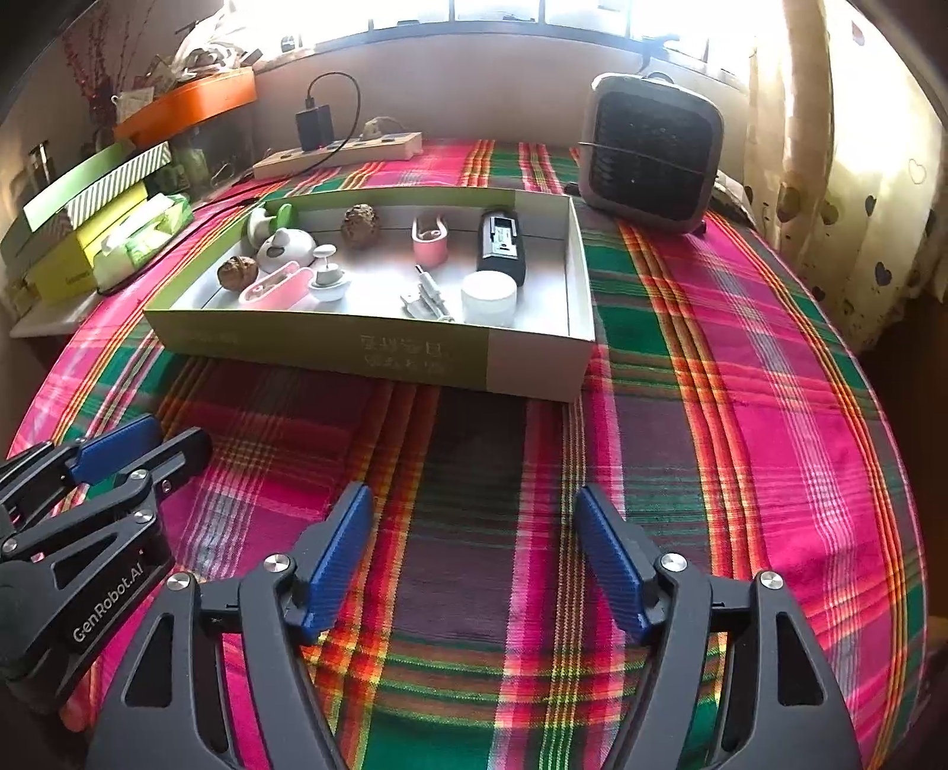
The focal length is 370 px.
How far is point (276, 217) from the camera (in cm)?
21.5
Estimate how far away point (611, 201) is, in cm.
25.6
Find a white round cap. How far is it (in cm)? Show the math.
Position in the image: (489, 292)
Endpoints: (461, 296), (516, 299)
Apparent size = sqrt((516 - 461)**2 + (299 - 296)**2) = 55 px
True size ~ 2.6 cm
Distance = focal length * true size / apparent size = 370 * 2.6 / 55 = 17.5 cm
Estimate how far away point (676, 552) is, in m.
0.107
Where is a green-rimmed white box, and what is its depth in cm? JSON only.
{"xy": [538, 359], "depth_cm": 13.3}
